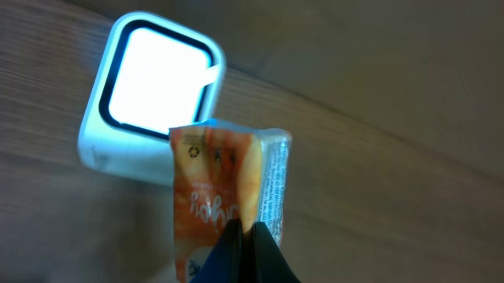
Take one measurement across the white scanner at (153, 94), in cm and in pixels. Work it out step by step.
Actual size: about 13.8 cm
Edge pixels: (128, 177), (176, 23)
Size in pixels = sqrt((176 - 128)^2 + (177 - 23)^2) = 161 px
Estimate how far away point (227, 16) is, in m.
0.261
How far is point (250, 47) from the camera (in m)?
0.292
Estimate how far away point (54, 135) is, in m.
0.223
